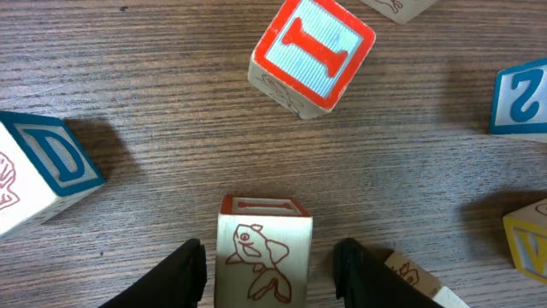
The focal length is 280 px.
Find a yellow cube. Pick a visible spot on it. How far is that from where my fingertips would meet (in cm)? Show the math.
Where the fingertips would meet: at (271, 253), depth ~ 9.5 cm
Yellow cube: at (525, 222), depth ~ 11.7 cm
Ahead = object depth - fingertip depth = 11.7 - 9.5 = 2.2 cm
Right of the fingertips ~ 10.8 cm
Down from the fingertips ~ -0.5 cm
Distance = sqrt(ahead**2 + right**2 + down**2) = sqrt(2.2**2 + 10.8**2 + (-0.5)**2) = 11.0 cm
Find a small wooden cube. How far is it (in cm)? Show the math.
Position in the image: (265, 225)
Edge pixels: (217, 251), (308, 255)
Apparent span = sqrt((308 - 217)**2 + (255 - 251)**2) = 91 px
True span ~ 2.9 cm
Distance = focal length * true span / apparent span = 280 * 2.9 / 91 = 8.9 cm
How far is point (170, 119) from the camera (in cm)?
11.0
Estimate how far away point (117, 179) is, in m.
0.109
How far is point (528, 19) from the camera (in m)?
0.124
